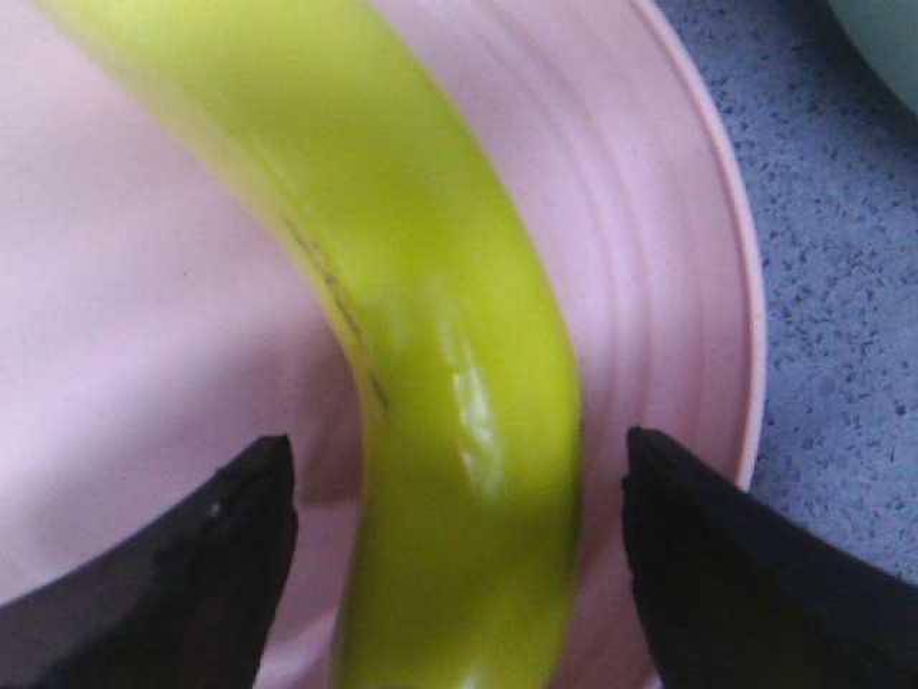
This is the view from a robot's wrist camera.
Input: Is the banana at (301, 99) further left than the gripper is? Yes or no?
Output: yes
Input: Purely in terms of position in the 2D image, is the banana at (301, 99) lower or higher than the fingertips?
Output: higher
